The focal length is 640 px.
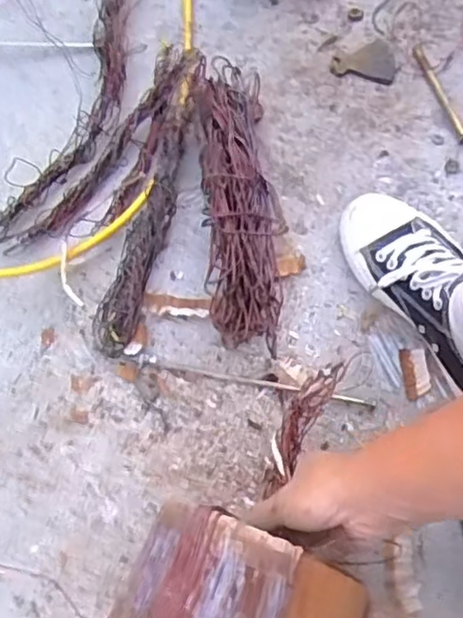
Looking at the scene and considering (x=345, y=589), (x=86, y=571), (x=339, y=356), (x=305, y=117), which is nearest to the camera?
(x=345, y=589)

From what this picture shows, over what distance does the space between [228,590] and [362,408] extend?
0.808 ft

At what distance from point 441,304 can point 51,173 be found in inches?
15.85

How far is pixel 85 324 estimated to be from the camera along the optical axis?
0.619m

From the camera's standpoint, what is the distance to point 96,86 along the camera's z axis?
672mm

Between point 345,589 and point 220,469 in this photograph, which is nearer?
point 345,589

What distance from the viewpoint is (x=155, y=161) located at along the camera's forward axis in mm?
653

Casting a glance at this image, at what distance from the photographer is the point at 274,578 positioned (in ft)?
1.250

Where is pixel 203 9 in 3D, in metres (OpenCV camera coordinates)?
(-0.033, -0.350, 0.759)

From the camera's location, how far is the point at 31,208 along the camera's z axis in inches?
25.49

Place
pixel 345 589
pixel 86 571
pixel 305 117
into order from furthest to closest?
pixel 305 117
pixel 86 571
pixel 345 589

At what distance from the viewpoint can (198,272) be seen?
2.068ft

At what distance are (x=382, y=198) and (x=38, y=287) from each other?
13.71 inches

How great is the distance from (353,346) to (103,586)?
0.306 metres

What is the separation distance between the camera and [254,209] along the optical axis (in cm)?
60.5

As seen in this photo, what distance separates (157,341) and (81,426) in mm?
104

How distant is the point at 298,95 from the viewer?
72.7 cm

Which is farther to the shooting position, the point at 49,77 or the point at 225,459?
the point at 49,77

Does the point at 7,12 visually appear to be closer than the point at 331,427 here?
No

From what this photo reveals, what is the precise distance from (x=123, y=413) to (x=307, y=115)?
1.258 ft

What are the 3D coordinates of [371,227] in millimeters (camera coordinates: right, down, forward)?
(137, -80, 619)

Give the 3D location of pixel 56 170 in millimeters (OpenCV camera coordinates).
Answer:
(-177, -140, 660)

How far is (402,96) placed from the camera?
0.727 metres
